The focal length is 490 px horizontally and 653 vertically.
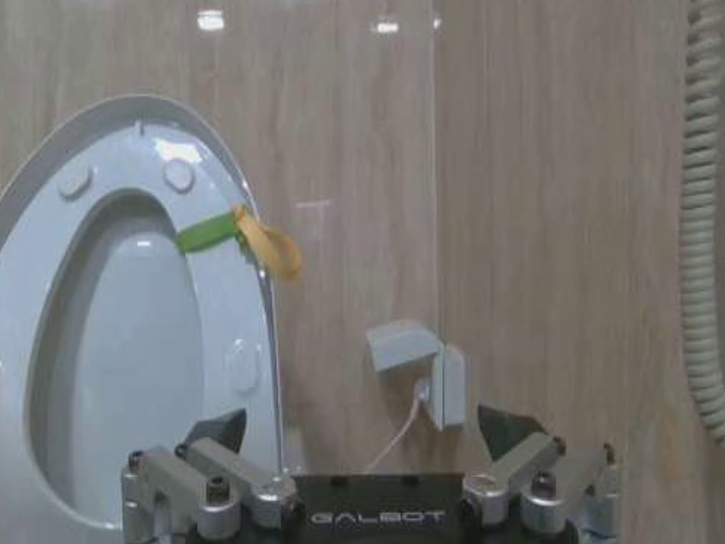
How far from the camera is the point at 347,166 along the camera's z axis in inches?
36.66

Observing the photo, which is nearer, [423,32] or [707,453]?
[707,453]

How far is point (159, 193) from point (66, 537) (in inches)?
12.76

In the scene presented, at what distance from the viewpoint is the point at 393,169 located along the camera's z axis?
0.945 meters

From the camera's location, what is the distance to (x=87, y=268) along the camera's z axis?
0.612 metres

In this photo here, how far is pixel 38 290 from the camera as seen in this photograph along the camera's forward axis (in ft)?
1.877

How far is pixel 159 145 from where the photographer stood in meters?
0.632

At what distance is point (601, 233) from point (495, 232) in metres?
0.252

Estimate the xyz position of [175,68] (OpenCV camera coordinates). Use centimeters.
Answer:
(-34.6, -28.4, 88.2)

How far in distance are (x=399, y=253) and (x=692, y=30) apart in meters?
0.624

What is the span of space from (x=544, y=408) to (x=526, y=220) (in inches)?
7.17

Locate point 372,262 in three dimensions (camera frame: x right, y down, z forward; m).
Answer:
(0.021, -0.014, 0.940)

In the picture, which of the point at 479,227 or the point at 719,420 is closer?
the point at 719,420

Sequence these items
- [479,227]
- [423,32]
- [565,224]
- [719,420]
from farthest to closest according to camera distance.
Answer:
1. [423,32]
2. [479,227]
3. [565,224]
4. [719,420]

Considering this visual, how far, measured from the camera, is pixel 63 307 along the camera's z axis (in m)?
0.598

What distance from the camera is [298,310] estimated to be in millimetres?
917

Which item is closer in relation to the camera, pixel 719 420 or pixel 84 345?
pixel 719 420

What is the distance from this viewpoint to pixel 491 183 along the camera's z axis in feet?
2.422

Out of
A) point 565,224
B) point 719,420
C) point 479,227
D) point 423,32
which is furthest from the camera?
point 423,32

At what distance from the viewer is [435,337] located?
2.893 feet

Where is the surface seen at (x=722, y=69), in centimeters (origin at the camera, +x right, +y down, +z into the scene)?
(24.3, -10.2, 32.9)

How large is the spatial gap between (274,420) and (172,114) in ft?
1.128

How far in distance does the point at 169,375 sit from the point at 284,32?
0.545m
